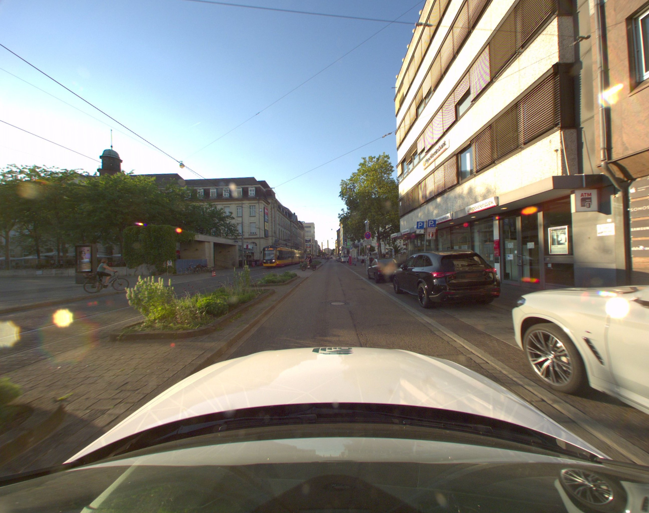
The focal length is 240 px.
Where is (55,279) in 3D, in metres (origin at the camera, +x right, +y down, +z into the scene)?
(-24.96, 2.21, 22.20)

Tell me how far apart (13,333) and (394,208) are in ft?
120

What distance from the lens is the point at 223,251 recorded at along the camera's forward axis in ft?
140

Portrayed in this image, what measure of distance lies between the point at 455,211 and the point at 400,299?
759 centimetres

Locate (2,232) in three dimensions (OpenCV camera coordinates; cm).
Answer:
(-3678, -247, 2735)

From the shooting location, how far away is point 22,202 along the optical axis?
23196 mm

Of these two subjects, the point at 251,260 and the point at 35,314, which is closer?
the point at 35,314

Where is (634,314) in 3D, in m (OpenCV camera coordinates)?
(2.48, 0.48, 1.97)

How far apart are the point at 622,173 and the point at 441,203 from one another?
9053 mm

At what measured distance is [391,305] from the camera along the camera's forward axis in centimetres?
755

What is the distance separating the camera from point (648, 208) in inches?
220

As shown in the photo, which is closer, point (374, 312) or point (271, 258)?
point (374, 312)

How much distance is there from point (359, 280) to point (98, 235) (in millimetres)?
27454

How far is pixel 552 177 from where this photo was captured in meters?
7.43

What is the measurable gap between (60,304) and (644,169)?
18211mm

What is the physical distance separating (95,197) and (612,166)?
3665cm

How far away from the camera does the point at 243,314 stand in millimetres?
6281

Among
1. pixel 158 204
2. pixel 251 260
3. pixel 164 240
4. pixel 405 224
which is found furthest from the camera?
pixel 251 260

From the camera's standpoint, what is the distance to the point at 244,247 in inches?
1814

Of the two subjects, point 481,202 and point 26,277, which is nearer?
point 481,202

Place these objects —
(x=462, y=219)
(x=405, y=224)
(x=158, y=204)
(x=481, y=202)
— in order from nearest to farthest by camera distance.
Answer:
(x=481, y=202), (x=462, y=219), (x=405, y=224), (x=158, y=204)

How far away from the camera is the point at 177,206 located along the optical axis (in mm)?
37154

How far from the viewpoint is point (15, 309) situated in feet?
26.4
